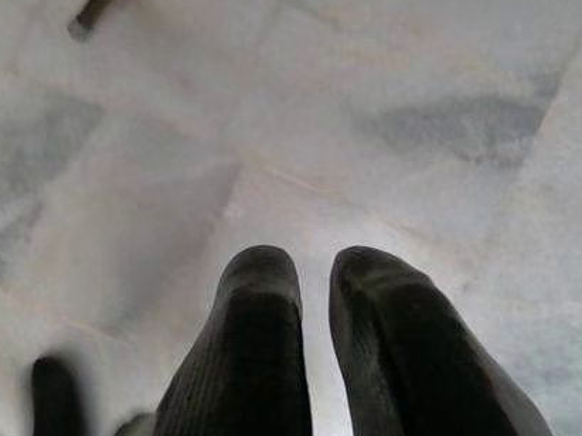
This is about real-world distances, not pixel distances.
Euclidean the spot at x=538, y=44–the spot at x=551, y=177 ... 151 mm.
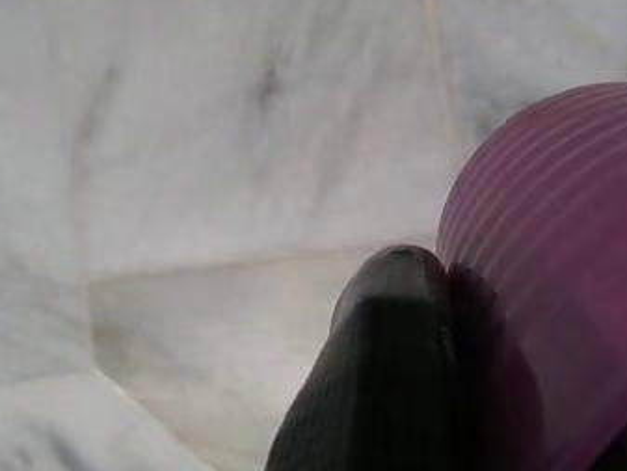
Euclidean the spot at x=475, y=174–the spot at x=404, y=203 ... 578 mm.
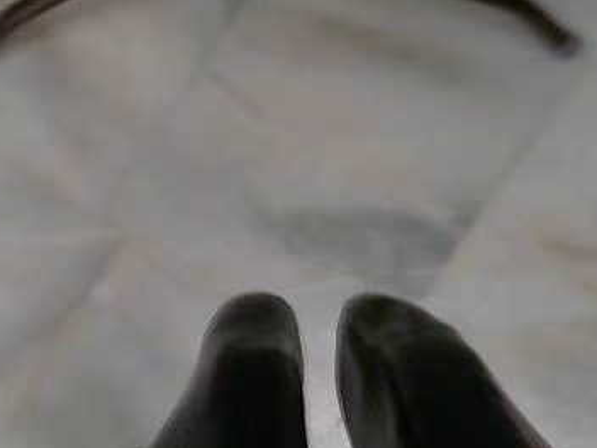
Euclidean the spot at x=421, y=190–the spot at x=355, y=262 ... 105 mm.
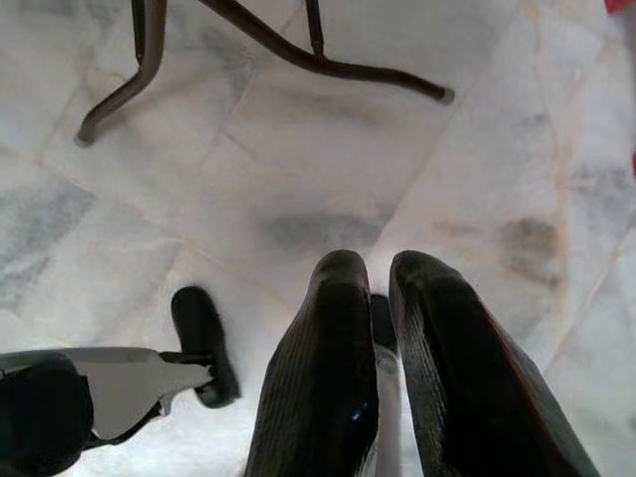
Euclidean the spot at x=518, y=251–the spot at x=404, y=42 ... 397 mm.
